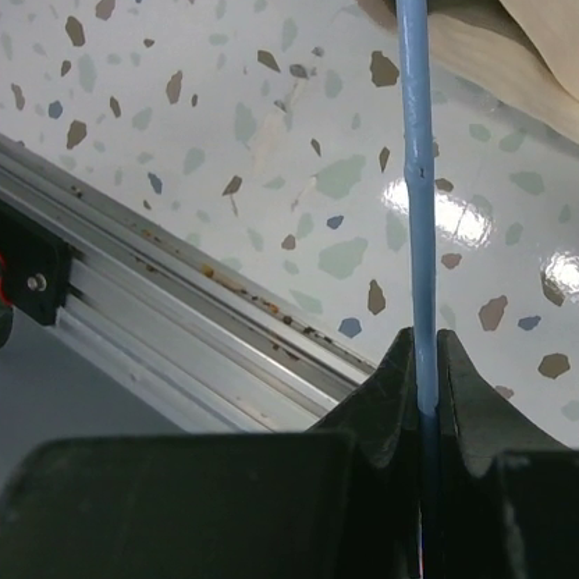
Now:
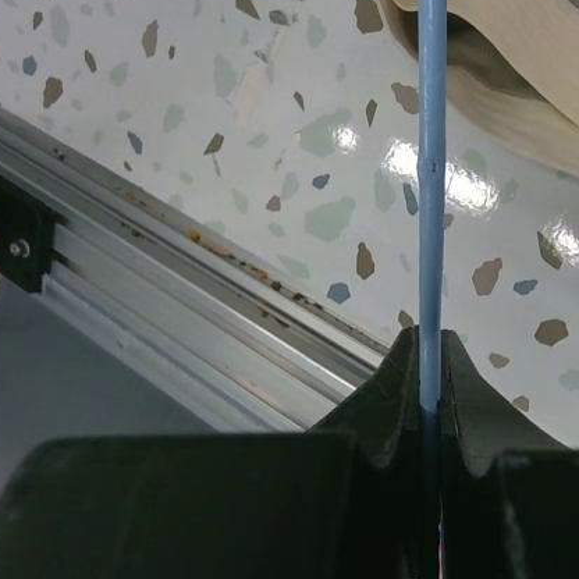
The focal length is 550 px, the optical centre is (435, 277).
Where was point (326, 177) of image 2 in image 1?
[340, 218]
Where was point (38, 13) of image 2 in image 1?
[66, 61]
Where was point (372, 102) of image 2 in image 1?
[385, 149]
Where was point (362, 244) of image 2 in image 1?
[374, 281]
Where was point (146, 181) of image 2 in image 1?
[164, 219]
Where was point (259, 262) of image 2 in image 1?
[272, 297]
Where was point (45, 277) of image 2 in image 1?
[59, 310]
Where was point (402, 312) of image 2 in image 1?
hidden
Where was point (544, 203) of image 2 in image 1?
[547, 245]
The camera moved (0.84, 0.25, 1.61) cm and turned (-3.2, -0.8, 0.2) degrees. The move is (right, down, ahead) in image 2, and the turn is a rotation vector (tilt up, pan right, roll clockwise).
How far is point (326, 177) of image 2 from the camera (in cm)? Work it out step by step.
Same point in image 1: (340, 218)
Lens distortion: small
With the camera's turn undone = (340, 218) rotated by (3.2, 0.8, -0.2) degrees = (347, 187)
Parallax in x = 347 - 326 = 21 px
Pixels from centre = 347 - 435 = -88 px
Depth = (focal length × move right - pixels from centre × move ahead) / parallax = (550 × 0.84 - (-88) × 1.61) / 21 = (462 - (-141.68)) / 21 = 603.68 / 21 = 28.7 cm
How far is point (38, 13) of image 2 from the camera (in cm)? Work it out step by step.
Same point in image 1: (66, 61)
Lens distortion: too large to triangulate
Depth by eye ≈ 34.6 cm
